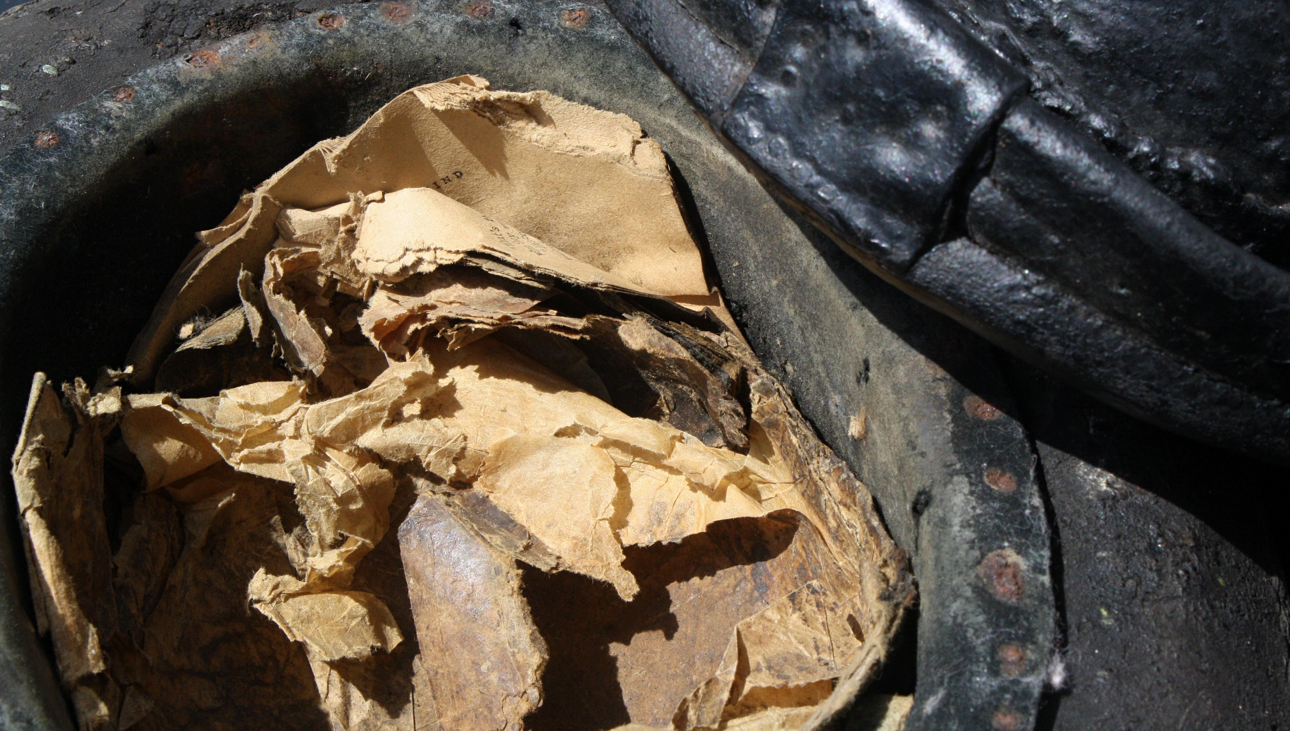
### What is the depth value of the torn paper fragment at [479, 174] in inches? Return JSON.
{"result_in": 12.8}

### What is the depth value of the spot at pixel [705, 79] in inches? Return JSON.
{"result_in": 8.8}

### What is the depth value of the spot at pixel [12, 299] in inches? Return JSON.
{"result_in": 10.7}

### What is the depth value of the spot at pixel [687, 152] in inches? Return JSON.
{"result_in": 12.5}

